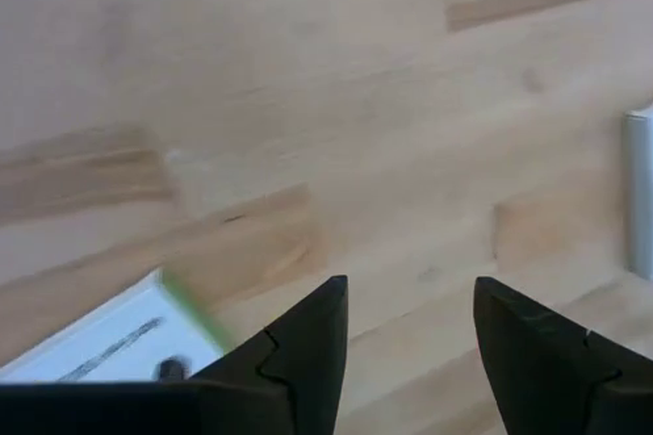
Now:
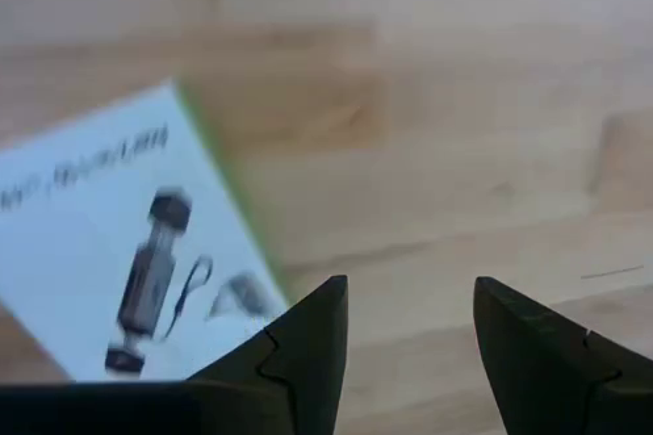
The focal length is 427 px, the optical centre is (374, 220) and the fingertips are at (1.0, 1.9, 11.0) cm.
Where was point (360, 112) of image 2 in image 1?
[308, 249]
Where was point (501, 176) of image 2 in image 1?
[424, 265]
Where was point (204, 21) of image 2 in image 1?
[172, 224]
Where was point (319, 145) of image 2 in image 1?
[281, 283]
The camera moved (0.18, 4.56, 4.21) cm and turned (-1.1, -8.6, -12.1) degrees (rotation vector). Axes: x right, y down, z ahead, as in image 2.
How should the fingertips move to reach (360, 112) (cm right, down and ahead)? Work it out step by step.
Same point in image 1: (308, 249)
Lens distortion: small
Corrected for the turn = (308, 249) rotated by (1.1, 8.6, 12.1) degrees = (368, 233)
Disparity in y = 233 − 112 = 121 px
Pixels from centre = 233 − 220 = 13 px
Depth = (focal length × move down − pixels from centre × move ahead) ÷ disparity = (427 × 4.56 − 13 × 4.21) ÷ 121 = (1947.12 − 54.73) ÷ 121 = 1892.39 ÷ 121 = 15.6 cm
Right of the camera = (x − centre x) × depth ÷ focal length = (360 − 374) × 15.6 ÷ 427 = -0.5 cm
Down from the camera = (y − centre y) × depth ÷ focal length = (112 − 220) × 15.6 ÷ 427 = -3.9 cm
From the fingertips = (right, down, depth) − fingertips = (-0.5, -3.9, 15.6) − (1.0, 1.9, 11.0) = (-1.5, -5.8, 4.6) cm
Between the fingers? no
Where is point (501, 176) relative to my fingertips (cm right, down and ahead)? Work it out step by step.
Same point in image 1: (424, 265)
Lens distortion: small
Corrected for the turn = (424, 265) rotated by (1.1, 8.6, 12.1) degrees = (480, 274)
Disparity in y = 274 − 176 = 98 px
Pixels from centre = 274 − 220 = 54 px
Depth = (focal length × move down − pixels from centre × move ahead) ÷ disparity = (427 × 4.56 − 54 × 4.21) ÷ 98 = (1947.12 − 227.34) ÷ 98 = 1719.78 ÷ 98 = 17.5 cm
Right of the camera = (x − centre x) × depth ÷ focal length = (501 − 374) × 17.5 ÷ 427 = 5.2 cm
Down from the camera = (y − centre y) × depth ÷ focal length = (176 − 220) × 17.5 ÷ 427 = -1.8 cm
From the fingertips = (right, down, depth) − fingertips = (5.2, -1.8, 17.5) − (1.0, 1.9, 11.0) = (4.2, -3.7, 6.5) cm
Between the fingers? no
